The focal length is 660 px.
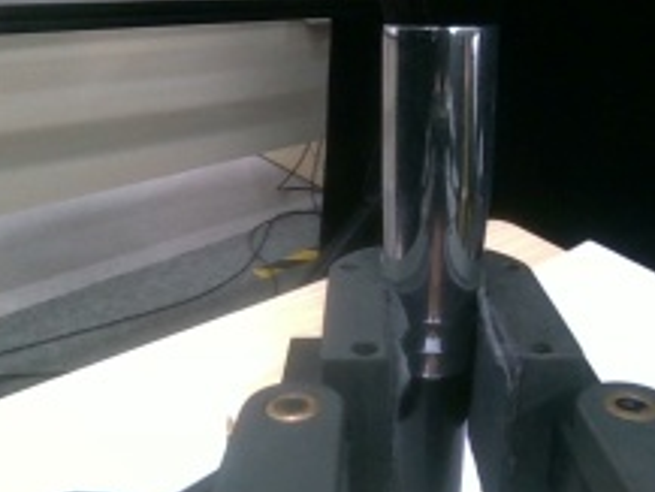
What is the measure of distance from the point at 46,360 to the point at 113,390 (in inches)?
42.49

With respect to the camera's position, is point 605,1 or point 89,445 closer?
point 89,445

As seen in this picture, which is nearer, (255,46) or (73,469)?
(73,469)

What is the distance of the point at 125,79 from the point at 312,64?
0.555m

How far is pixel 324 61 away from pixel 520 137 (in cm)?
73.6

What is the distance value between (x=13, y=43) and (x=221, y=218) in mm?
789

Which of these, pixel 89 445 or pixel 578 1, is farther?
pixel 578 1

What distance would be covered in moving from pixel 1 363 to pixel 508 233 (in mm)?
1125

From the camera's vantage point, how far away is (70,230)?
166.2cm

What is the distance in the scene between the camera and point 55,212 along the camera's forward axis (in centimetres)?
166.3

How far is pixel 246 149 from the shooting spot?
1.770 metres

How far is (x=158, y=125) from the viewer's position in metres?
1.534

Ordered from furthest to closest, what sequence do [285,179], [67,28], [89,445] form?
1. [285,179]
2. [67,28]
3. [89,445]

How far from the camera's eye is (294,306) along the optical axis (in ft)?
1.598

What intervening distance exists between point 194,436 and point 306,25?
152.6cm

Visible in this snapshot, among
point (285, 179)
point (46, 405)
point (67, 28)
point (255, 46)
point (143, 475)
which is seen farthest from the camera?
point (285, 179)

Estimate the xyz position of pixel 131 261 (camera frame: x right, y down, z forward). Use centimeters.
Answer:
(-49.6, 3.9, 169.1)

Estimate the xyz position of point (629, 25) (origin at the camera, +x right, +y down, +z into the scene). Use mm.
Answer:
(484, -353, 1027)

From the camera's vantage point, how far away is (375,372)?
0.074 m

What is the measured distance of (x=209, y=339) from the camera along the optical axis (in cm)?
44.5

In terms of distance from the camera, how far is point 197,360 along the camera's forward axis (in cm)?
42.5

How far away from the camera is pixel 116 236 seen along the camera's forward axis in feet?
5.644

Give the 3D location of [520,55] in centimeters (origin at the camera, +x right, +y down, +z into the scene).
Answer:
(36.6, -36.0, 122.7)
